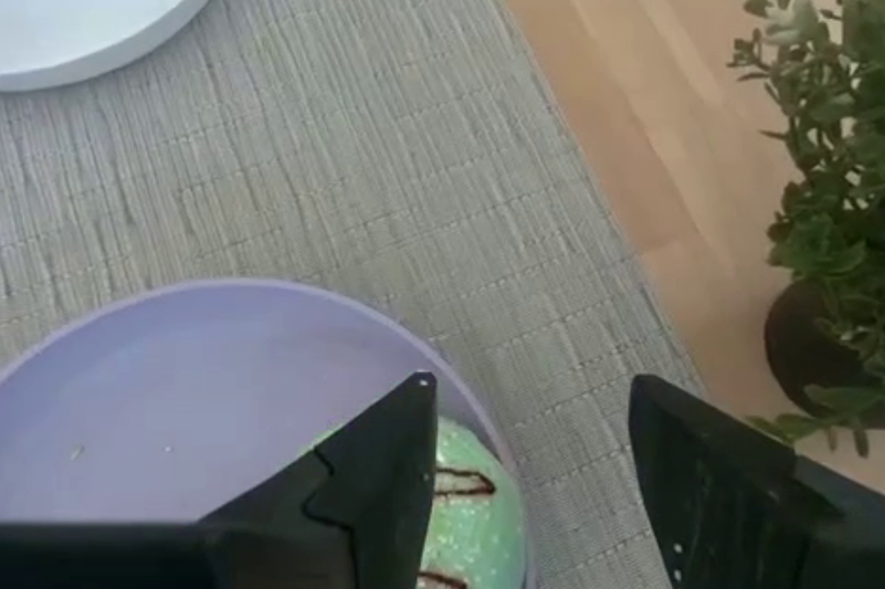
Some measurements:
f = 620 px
Input: If this photo were printed as a transparency, would the lilac plate at (159, 412) appear on the left or right when viewed face-up?
Output: left
Input: Rotate the picture 90 degrees clockwise: which edge, top or bottom, is the lilac plate at (159, 412) now closer to?
Output: top
